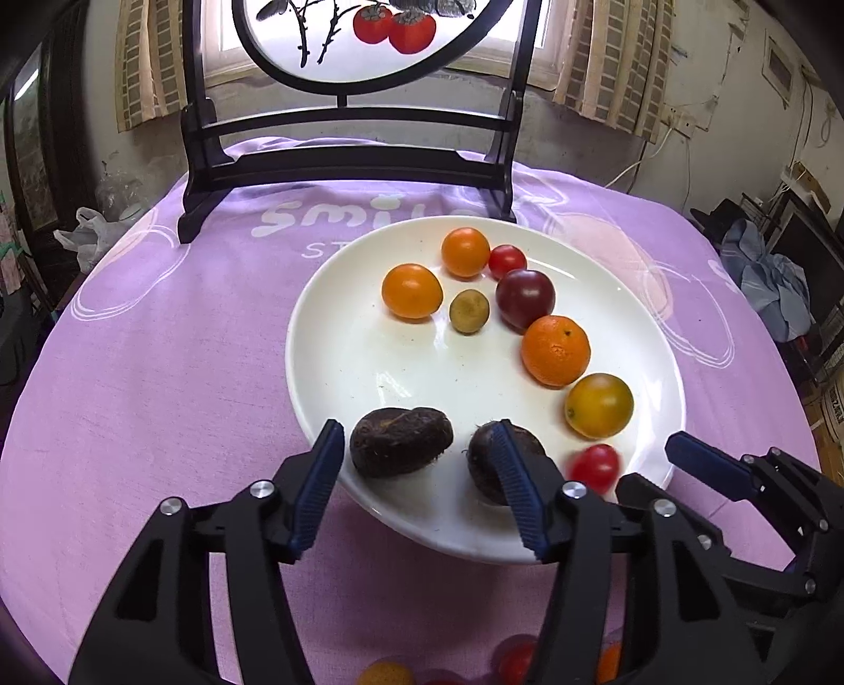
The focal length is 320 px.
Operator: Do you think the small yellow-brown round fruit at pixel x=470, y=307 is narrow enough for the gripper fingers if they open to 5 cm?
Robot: Yes
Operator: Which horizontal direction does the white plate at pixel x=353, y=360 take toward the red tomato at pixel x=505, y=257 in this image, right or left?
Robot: Right
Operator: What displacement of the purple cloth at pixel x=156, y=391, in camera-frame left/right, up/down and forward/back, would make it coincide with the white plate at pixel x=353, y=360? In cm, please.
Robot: Right: 13.4 cm, up: 2.1 cm and forward: 2.8 cm
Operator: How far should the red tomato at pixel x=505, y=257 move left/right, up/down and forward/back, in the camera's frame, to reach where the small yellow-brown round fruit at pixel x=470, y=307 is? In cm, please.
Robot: Left: 3.4 cm, down: 4.4 cm and back: 3.5 cm
